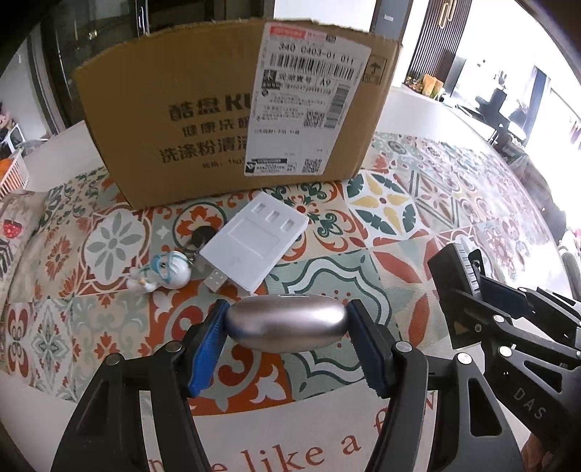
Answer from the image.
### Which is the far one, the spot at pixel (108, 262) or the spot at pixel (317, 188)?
the spot at pixel (317, 188)

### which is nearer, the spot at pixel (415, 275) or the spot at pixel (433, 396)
the spot at pixel (433, 396)

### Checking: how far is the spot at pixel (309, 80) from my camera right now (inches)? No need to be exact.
approximately 5 in

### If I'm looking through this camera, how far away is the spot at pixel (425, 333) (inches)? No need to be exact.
approximately 6 in

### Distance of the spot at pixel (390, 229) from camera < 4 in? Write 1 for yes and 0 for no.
0

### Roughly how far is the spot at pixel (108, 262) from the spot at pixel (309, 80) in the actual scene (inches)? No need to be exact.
approximately 9 in

